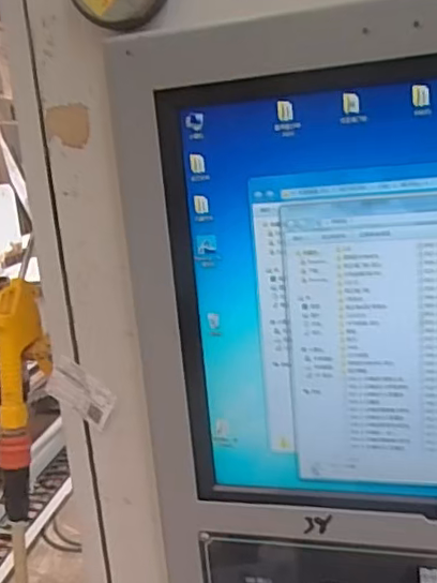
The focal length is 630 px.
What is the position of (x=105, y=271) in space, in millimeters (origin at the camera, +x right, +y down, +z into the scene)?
(-84, -15, 465)

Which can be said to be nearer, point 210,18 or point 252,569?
point 210,18

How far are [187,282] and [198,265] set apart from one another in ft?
0.047

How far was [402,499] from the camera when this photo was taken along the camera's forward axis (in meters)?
0.439

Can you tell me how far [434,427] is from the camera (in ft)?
1.396

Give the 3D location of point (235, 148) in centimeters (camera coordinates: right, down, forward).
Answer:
(1.0, -9.2, 40.9)

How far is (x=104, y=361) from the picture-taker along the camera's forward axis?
0.483 metres

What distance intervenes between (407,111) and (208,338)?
193mm

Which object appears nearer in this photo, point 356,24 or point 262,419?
point 356,24

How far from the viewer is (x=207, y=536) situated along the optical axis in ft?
1.560

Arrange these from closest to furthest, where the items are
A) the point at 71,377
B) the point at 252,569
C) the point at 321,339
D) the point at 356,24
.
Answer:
1. the point at 356,24
2. the point at 321,339
3. the point at 71,377
4. the point at 252,569

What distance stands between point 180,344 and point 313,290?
0.100 metres

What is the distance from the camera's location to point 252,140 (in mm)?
405

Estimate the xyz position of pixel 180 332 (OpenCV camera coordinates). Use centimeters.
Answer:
(-2.7, 2.9, 44.3)

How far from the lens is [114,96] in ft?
1.324

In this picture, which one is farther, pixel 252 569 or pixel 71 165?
pixel 252 569

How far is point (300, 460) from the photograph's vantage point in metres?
0.453

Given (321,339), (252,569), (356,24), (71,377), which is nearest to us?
(356,24)

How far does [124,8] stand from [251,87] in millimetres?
93

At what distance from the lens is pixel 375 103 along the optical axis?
1.251ft

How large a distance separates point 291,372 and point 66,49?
26.7 centimetres

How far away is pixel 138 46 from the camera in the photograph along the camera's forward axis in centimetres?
39.4

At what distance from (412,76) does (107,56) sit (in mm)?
186
